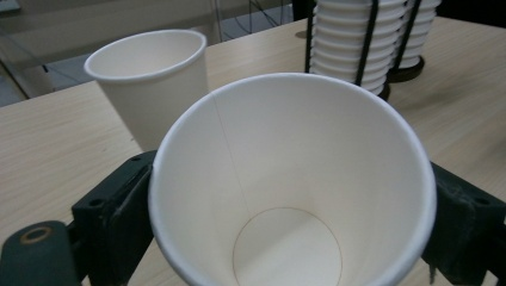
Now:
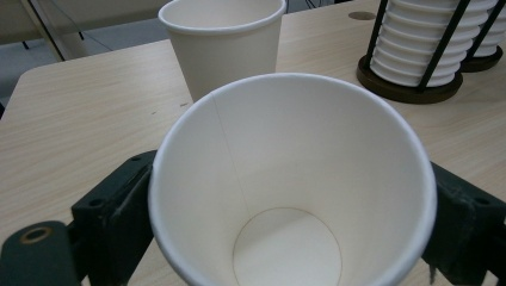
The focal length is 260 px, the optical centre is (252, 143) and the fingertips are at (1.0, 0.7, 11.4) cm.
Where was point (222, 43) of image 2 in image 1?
[155, 87]
